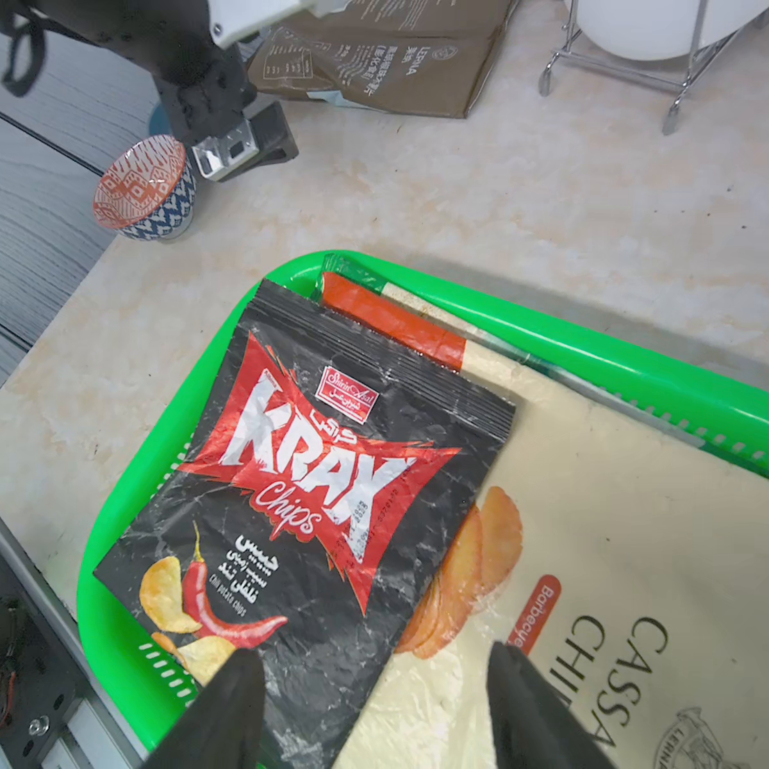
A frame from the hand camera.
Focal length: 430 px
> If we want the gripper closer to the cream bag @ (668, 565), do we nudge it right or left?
right
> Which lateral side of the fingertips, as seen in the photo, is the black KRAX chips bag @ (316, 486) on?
left
